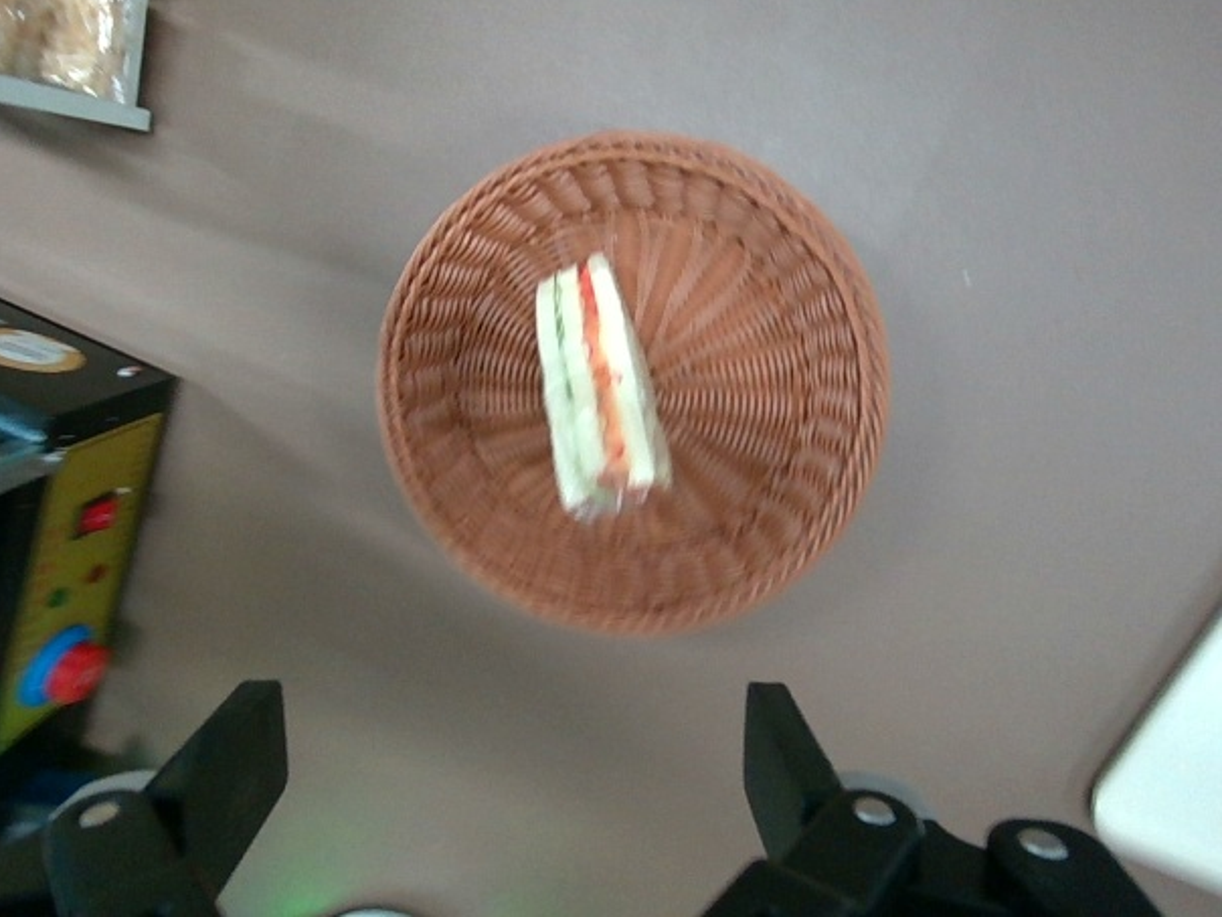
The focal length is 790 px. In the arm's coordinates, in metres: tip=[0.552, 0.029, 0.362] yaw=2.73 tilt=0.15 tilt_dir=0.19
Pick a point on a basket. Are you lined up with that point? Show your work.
Basket: at (775, 472)
Where the gripper would land: (611, 425)
Offset right in the image: about 0.095 m
Offset up in the image: about -0.051 m
Image right, in the arm's axes = (cos(yaw), sin(yaw)) = (cos(2.73), sin(2.73)) = (-0.916, 0.400)
Image up, in the arm's axes = (-sin(yaw), cos(yaw)) = (-0.400, -0.916)
Move = offset right * image right + offset up * image up = 0.095 * (-0.916, 0.400) + (-0.051) * (-0.400, -0.916) = (-0.067, 0.085) m
New position = tip + move = (0.552, 0.029) + (-0.067, 0.085) = (0.485, 0.114) m
Length of the move = sqrt((-0.067)^2 + 0.085^2) = 0.108 m
Lined up (within 0.02 m)? 0.108 >= 0.02, so no
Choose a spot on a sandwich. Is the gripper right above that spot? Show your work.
Sandwich: at (595, 389)
Where the gripper would land: (611, 425)
Offset right in the image: about -0.010 m
Offset up in the image: about 0.014 m
Image right, in the arm's axes = (cos(yaw), sin(yaw)) = (cos(2.73), sin(2.73)) = (-0.916, 0.400)
Image up, in the arm's axes = (-sin(yaw), cos(yaw)) = (-0.400, -0.916)
Move = offset right * image right + offset up * image up = -0.010 * (-0.916, 0.400) + 0.014 * (-0.400, -0.916) = (0.004, -0.017) m
New position = tip + move = (0.552, 0.029) + (0.004, -0.017) = (0.556, 0.012) m
Length of the move = sqrt(0.004^2 + (-0.017)^2) = 0.017 m
Lined up (within 0.02 m)? 0.017 < 0.02, so yes
